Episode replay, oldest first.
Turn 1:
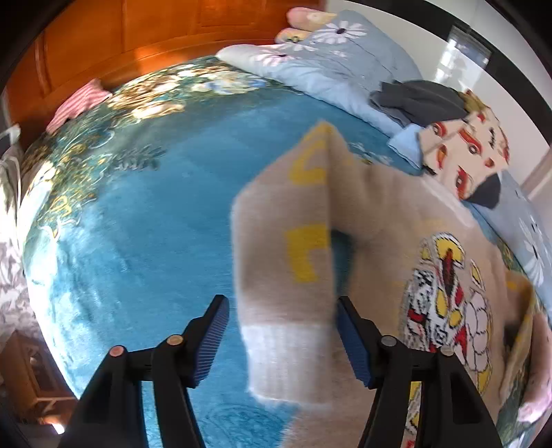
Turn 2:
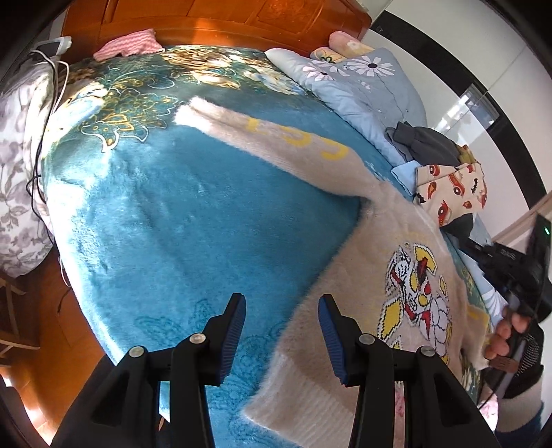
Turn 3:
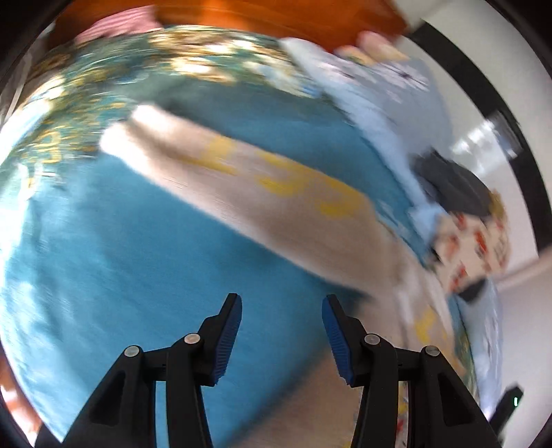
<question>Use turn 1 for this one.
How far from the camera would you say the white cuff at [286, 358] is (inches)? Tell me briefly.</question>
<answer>About 4.2 inches.</answer>
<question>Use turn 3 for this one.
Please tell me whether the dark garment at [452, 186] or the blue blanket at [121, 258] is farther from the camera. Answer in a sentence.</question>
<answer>I'd go with the dark garment.</answer>
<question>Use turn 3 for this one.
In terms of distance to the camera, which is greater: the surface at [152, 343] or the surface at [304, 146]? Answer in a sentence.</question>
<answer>The surface at [304, 146] is further away.</answer>
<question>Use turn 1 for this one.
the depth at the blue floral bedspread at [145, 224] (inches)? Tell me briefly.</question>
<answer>7.1 inches from the camera.</answer>
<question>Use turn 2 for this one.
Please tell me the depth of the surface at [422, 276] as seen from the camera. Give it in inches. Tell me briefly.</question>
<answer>About 10.5 inches from the camera.</answer>
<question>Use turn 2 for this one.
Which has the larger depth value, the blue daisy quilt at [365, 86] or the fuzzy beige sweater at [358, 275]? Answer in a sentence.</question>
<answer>The blue daisy quilt lies farther out.</answer>
